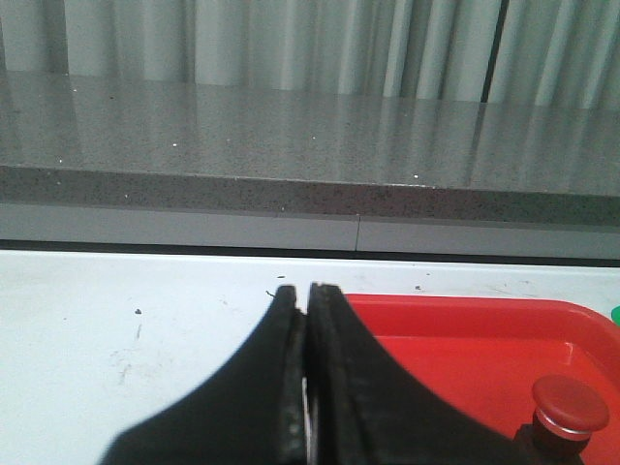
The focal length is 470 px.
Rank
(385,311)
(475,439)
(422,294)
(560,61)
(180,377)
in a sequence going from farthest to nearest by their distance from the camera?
(560,61) → (422,294) → (385,311) → (180,377) → (475,439)

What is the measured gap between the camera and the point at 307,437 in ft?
0.259

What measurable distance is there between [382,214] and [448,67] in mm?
731

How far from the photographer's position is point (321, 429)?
0.085 m

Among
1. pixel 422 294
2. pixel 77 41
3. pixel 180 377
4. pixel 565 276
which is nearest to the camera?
pixel 180 377

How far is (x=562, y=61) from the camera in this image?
112.7 cm

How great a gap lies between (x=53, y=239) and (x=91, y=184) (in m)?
0.088

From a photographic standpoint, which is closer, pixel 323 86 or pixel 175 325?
pixel 175 325

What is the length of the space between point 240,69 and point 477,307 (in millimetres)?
847

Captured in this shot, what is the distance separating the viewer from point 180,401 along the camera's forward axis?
68 millimetres

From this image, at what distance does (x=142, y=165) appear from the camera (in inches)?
20.70

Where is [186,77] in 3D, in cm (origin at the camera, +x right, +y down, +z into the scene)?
(-29.1, -31.4, 111.7)

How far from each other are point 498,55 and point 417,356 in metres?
0.926

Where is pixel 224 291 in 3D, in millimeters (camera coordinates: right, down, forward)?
(-87, 81, 479)

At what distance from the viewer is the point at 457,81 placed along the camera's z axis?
3.700 ft

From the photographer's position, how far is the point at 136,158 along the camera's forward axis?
546 millimetres

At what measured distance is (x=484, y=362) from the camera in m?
0.398

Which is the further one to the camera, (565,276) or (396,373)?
(565,276)

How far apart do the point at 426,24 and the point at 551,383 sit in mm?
966

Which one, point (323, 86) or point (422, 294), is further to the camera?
point (323, 86)

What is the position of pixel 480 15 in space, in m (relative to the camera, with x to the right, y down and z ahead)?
(0.377, -0.436, 1.066)

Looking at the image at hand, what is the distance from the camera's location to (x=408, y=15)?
41.43 inches

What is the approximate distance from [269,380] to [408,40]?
1.120m
